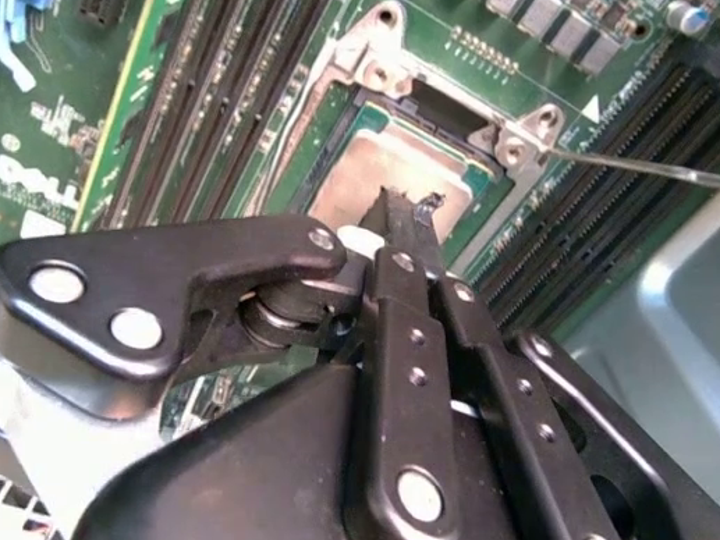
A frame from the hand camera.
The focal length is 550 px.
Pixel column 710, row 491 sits fourteen centimetres from the camera.
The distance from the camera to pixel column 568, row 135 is seventeen centimetres.
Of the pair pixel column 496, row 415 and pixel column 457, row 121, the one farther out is pixel column 457, row 121.
